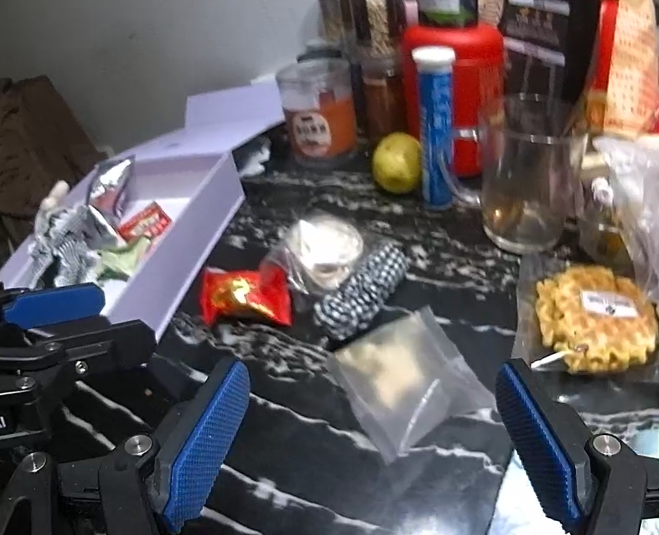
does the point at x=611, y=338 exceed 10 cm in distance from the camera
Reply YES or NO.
YES
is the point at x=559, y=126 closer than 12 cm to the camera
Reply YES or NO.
NO
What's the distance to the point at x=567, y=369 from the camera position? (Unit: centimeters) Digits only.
20.8
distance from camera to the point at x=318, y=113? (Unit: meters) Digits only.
0.406
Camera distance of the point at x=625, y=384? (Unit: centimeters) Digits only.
19.9
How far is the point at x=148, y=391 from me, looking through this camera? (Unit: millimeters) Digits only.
269
